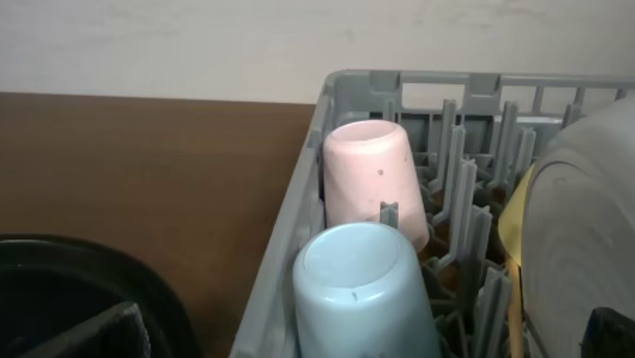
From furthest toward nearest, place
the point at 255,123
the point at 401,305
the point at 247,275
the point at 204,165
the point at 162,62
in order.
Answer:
the point at 162,62, the point at 255,123, the point at 204,165, the point at 247,275, the point at 401,305

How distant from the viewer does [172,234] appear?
40.5 centimetres

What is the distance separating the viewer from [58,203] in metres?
0.45

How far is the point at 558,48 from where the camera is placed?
531 mm

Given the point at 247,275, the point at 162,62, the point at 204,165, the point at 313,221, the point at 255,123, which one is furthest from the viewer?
the point at 162,62

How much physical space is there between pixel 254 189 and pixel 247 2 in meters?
0.26

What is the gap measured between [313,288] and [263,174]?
0.29 metres

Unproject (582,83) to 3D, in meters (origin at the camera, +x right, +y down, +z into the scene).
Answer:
(0.256, -0.092, 0.414)

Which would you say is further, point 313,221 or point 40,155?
point 40,155

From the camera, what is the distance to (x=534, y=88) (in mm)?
445

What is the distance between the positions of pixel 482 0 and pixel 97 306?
1.626 feet

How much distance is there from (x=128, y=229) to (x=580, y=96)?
0.43 meters

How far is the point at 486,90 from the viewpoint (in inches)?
16.81

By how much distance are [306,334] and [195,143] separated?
1.263 feet

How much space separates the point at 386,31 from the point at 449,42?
0.265ft

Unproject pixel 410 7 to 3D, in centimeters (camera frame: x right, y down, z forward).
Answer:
(11.4, -20.9, 54.1)

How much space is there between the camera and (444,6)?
0.53 meters

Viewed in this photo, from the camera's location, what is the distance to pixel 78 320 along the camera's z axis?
0.32 metres

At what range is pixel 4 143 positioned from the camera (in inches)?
22.30

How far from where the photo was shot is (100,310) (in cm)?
32.6

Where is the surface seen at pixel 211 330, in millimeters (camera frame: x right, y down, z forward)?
(-68, 100, 313)

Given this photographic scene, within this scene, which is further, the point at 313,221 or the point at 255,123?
the point at 255,123
